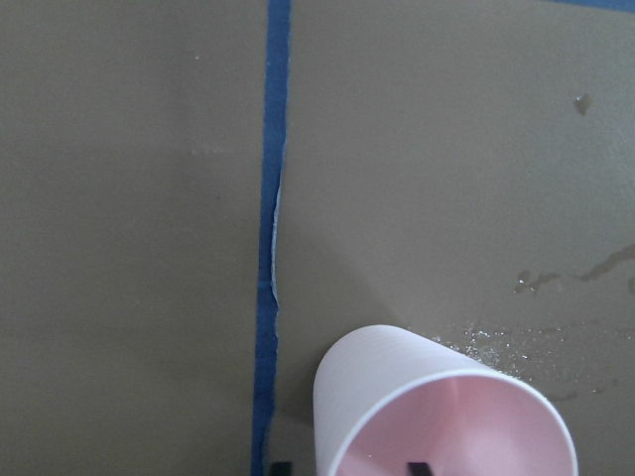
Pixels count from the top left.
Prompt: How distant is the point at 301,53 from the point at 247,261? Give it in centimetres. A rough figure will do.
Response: Around 9 cm.

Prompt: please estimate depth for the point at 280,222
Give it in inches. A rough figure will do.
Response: Around 8 in.

